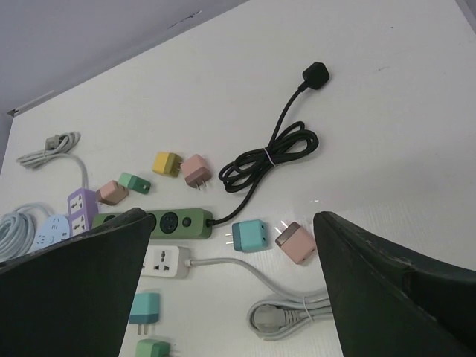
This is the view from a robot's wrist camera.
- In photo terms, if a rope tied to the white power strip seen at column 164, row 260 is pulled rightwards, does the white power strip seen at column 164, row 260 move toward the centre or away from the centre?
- toward the centre
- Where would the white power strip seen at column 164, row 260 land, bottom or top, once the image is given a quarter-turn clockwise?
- top
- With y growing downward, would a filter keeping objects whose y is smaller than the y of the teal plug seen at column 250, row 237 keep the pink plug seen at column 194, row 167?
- yes
